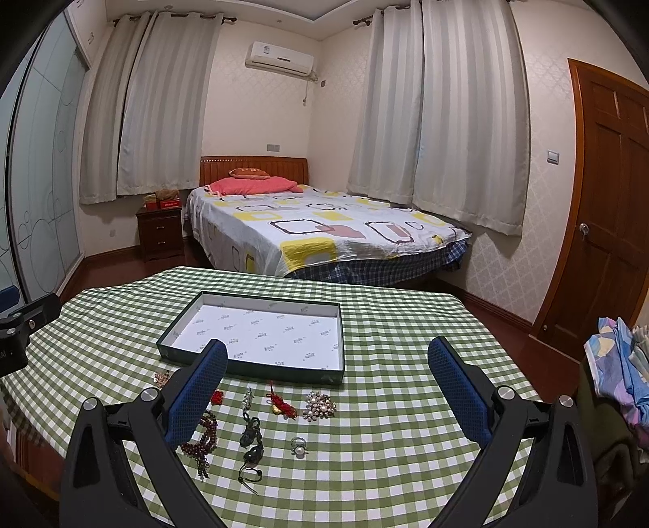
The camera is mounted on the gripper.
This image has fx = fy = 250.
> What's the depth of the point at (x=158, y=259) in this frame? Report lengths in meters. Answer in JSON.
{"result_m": 1.980}
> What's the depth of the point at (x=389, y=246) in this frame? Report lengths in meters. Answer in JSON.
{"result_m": 1.107}
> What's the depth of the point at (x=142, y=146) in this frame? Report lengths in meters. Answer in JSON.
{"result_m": 1.676}
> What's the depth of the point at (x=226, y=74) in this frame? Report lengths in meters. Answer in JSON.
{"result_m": 1.991}
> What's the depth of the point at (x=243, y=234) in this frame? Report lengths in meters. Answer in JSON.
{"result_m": 1.019}
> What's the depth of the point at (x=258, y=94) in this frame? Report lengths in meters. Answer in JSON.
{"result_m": 2.337}
